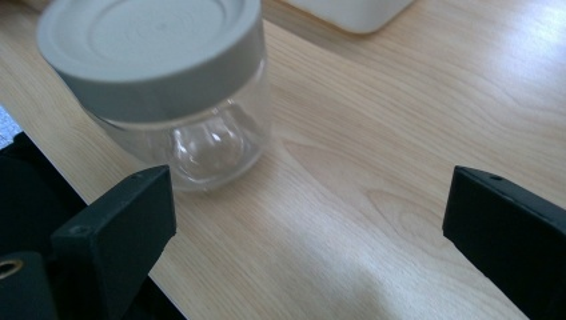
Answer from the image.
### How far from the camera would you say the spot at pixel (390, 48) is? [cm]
22.4 cm

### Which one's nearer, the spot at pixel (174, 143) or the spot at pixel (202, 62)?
the spot at pixel (202, 62)

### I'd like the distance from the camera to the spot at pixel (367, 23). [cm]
21.4 cm

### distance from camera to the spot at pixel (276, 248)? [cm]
14.2 cm

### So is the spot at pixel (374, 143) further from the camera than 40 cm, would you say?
no

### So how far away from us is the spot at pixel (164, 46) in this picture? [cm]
10.4 cm

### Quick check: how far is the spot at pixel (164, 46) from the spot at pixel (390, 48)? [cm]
17.9 cm

